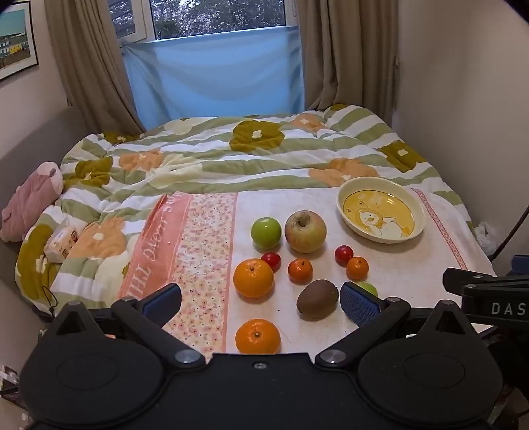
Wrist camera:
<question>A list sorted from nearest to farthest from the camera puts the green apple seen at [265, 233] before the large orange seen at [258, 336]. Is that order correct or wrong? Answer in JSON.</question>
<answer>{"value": "wrong"}</answer>
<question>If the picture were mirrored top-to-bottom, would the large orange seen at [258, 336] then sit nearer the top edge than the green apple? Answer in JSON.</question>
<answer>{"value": "yes"}</answer>
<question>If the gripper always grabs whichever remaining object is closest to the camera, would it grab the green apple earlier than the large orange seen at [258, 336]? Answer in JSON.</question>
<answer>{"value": "no"}</answer>
